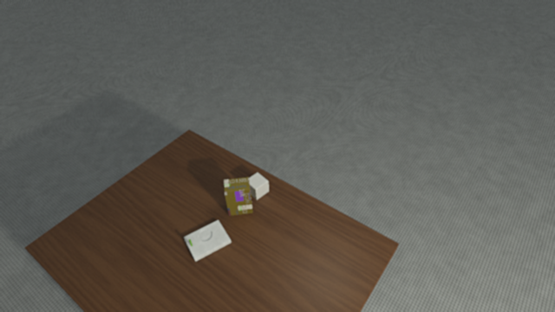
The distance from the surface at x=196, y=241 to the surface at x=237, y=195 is 15.2 centimeters.
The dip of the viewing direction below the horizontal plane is 45 degrees.
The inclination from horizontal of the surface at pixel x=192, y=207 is 0 degrees.
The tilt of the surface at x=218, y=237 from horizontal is 0 degrees.
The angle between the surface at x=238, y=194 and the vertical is 2 degrees.
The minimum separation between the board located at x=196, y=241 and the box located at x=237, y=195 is 3.2 centimeters.
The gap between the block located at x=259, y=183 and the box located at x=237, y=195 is 1.2 centimeters.
